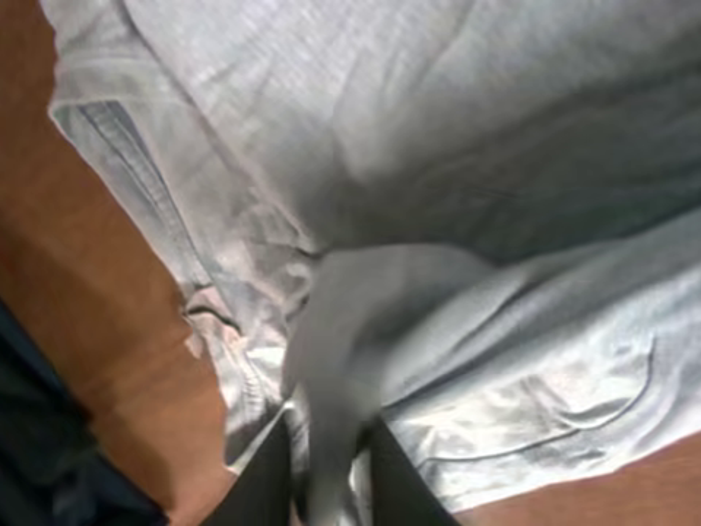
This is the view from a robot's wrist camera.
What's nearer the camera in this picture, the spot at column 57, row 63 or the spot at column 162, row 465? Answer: the spot at column 57, row 63
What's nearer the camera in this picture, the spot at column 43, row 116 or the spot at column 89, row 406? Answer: the spot at column 43, row 116
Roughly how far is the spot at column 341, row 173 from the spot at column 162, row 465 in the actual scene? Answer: 8.0 inches
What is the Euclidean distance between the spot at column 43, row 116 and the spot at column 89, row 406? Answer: 6.3 inches
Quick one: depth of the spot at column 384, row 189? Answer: 6.6 inches
